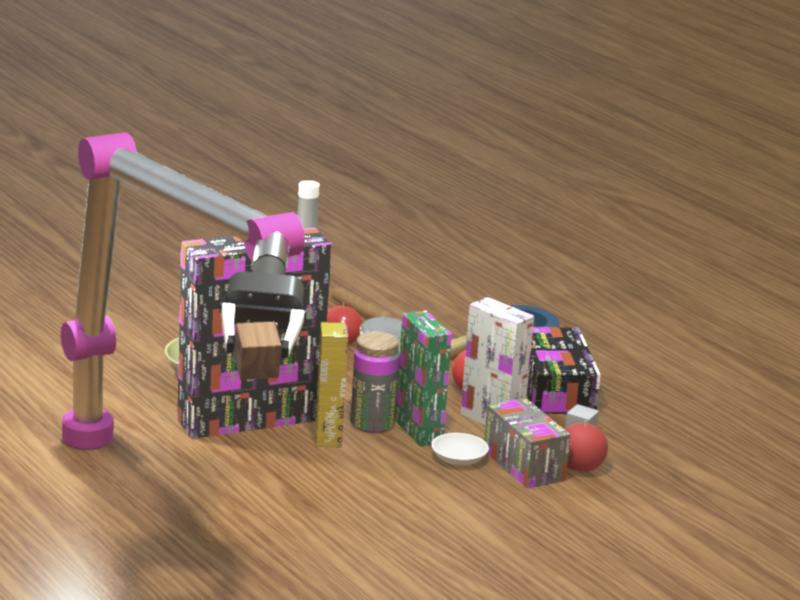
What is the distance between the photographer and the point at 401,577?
2744mm

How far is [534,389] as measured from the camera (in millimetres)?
3197

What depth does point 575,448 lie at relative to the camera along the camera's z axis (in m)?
3.006

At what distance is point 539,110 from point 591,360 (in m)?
1.396

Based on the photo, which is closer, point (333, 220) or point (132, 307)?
point (132, 307)

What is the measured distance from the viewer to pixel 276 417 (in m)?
3.103

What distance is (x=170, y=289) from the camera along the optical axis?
354.4 cm

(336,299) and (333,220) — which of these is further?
(333,220)

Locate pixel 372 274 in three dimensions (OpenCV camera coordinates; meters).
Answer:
(-0.047, -0.044, 3.657)

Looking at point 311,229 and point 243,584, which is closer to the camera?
point 243,584

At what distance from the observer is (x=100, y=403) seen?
3006 millimetres

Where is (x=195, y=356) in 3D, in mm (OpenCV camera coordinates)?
(-288, 79, 3008)

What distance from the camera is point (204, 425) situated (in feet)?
10.034

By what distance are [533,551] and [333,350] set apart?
41.4 cm

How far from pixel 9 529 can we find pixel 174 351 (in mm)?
541

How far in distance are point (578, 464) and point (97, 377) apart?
2.250 feet

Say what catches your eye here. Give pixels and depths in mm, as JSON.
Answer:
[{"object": "jar", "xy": [375, 382], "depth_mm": 3073}, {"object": "box", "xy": [495, 357], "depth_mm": 3106}]

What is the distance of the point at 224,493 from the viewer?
2918 millimetres
